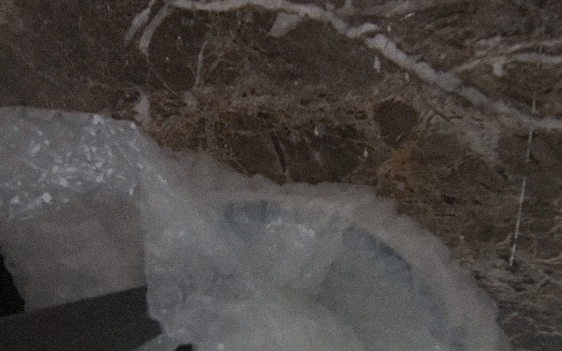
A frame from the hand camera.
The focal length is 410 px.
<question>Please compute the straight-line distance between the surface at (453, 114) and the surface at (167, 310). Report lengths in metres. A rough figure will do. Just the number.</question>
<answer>0.12</answer>
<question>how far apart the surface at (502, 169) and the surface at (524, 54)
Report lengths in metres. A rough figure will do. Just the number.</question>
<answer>0.04</answer>
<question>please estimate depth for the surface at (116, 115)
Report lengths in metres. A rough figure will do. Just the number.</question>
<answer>0.20</answer>
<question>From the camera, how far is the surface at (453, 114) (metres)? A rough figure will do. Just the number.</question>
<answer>0.16</answer>
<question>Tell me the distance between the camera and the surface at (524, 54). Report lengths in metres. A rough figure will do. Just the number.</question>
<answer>0.15</answer>
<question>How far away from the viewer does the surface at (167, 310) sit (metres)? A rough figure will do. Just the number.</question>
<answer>0.11</answer>
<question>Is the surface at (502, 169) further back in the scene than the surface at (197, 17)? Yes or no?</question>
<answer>No.</answer>
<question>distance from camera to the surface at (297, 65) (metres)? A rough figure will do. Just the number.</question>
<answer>0.17</answer>
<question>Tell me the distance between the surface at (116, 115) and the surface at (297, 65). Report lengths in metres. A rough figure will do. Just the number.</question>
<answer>0.09</answer>
